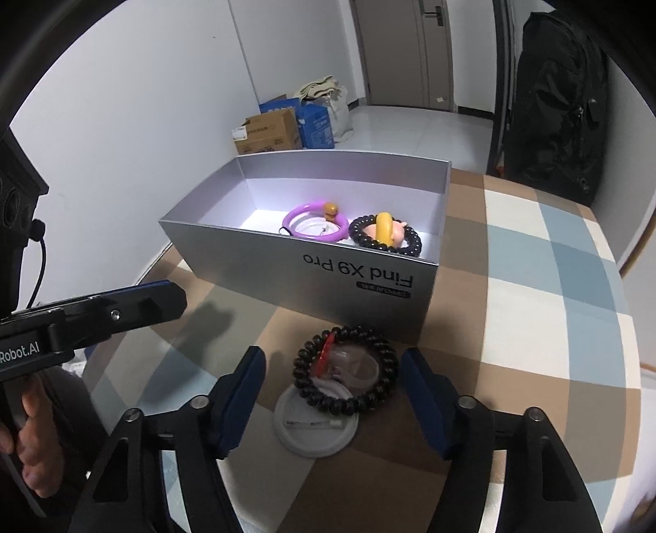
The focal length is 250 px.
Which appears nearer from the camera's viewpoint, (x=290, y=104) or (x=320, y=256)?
(x=320, y=256)

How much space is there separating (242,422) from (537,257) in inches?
8.45

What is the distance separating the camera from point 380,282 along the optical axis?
100 millimetres

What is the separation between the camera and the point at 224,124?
0.905 metres

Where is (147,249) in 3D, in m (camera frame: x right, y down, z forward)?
(-0.740, -0.139, 0.792)

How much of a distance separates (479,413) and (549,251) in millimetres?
171

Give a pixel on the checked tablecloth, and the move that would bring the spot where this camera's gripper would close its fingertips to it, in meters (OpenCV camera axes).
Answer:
(533, 262), offset (0.148, -0.053, 0.017)

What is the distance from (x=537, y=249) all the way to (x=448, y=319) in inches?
4.31

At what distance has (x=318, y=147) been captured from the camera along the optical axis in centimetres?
118.6

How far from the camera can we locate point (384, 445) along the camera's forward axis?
9.8cm

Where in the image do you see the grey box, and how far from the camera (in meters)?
(312, 266), 0.111 meters

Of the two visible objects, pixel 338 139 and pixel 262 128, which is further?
pixel 338 139

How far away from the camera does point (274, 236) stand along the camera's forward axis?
0.105m

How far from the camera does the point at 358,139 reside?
1.385 metres

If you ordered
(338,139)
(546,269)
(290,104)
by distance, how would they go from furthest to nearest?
1. (338,139)
2. (290,104)
3. (546,269)

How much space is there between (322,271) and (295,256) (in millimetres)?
14

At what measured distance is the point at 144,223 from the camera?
0.748 m

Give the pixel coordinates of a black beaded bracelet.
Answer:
[345,369]

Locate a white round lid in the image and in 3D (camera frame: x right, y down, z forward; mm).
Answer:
[316,431], at (-9, 69, 106)

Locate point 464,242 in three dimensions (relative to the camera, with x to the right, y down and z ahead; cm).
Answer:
(9.8, -3.2, 17.1)

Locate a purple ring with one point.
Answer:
(314, 221)

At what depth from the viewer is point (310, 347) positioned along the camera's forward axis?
0.130 metres
